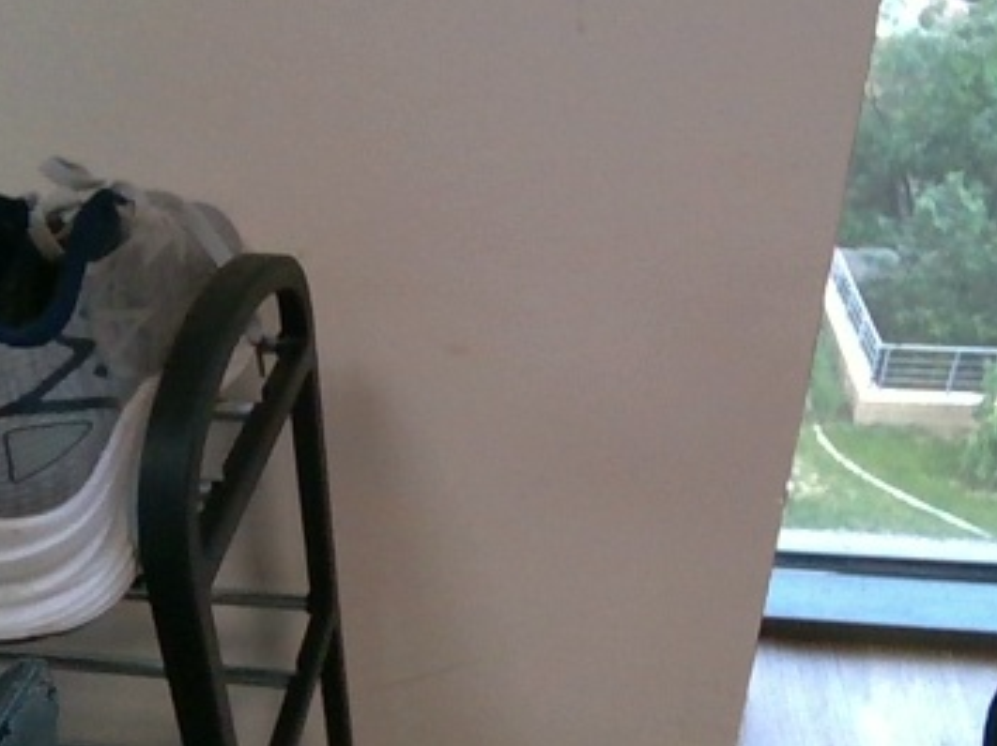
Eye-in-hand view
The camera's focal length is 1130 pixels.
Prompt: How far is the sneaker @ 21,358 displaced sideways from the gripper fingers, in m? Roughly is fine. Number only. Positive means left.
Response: 0.13

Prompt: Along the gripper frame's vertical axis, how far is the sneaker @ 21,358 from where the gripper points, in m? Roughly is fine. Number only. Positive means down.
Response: 0.07

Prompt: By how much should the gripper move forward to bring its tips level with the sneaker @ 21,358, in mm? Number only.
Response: 213

